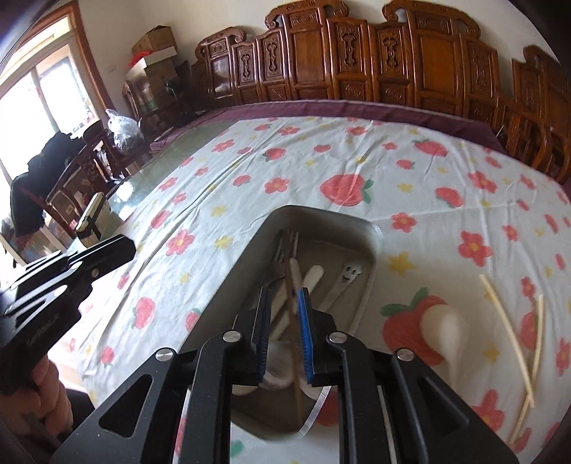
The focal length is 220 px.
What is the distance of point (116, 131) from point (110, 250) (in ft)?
6.163

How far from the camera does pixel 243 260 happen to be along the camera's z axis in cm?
21.0

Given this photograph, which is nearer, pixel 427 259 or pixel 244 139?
pixel 427 259

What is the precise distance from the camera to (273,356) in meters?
0.178

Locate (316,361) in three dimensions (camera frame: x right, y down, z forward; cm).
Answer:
(1.1, 4.2, 6.8)

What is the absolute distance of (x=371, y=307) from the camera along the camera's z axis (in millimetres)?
201

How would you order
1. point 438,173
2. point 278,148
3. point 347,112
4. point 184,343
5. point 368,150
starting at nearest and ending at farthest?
point 184,343 → point 438,173 → point 368,150 → point 278,148 → point 347,112

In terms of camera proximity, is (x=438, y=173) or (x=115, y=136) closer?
(x=438, y=173)

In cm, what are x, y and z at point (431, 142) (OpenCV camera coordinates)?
(32.6, -21.6, 37.0)

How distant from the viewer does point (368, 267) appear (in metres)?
0.227

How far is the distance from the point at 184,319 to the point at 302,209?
0.191 m

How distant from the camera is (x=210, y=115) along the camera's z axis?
1316 mm

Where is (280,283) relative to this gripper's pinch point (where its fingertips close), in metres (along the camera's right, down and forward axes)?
(-0.005, 0.010, 0.108)

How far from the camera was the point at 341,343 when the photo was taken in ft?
0.238

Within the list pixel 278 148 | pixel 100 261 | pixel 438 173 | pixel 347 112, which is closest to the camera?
pixel 100 261

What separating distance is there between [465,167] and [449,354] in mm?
356

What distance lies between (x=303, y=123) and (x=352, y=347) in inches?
22.80

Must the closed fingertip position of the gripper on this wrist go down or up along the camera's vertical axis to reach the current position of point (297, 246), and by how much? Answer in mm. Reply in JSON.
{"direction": "up", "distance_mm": 29}

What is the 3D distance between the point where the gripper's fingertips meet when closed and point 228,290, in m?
0.089

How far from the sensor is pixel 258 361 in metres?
0.071

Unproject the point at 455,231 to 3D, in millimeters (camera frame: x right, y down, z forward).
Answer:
(227, -12, 227)

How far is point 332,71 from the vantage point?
90.4 cm

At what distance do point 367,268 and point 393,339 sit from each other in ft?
0.269

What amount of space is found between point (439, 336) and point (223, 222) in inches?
12.58

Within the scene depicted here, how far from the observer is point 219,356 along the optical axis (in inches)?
2.60

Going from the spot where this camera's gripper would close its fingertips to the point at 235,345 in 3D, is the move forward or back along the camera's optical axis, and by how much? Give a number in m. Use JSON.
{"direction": "back", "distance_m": 0.055}

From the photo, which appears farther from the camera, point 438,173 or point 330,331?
point 438,173
